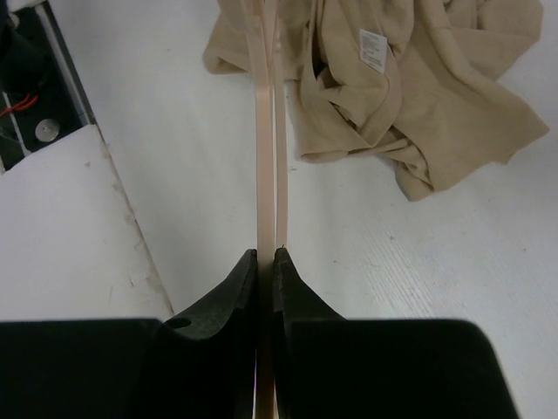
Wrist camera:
how much deeper in the frame is point [180, 126] than point [409, 71]
Reply in plain English.
It's 2.4 inches deeper.
Distance from point [169, 87] to point [409, 71]? Reply in plain English.
Around 10.7 inches.
Judge whether point [172, 37] lies more than 8 inches away from the camera.
Yes.
